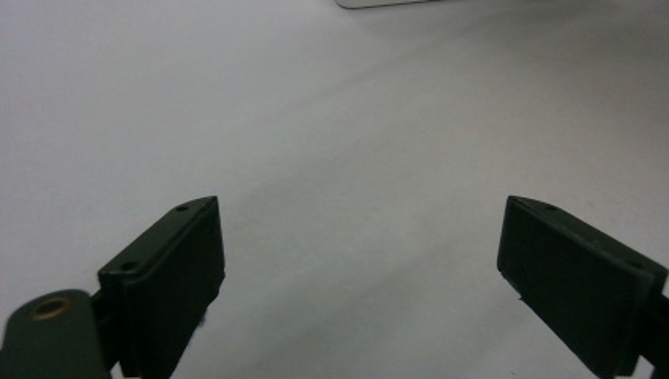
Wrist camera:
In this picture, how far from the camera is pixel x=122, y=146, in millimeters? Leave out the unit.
172
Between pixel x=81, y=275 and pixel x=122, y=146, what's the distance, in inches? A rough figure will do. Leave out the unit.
3
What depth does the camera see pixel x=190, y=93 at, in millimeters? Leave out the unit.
192
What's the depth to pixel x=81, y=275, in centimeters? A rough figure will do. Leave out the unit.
14
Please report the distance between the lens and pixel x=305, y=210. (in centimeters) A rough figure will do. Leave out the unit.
15
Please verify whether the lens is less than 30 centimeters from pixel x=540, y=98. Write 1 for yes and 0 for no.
1
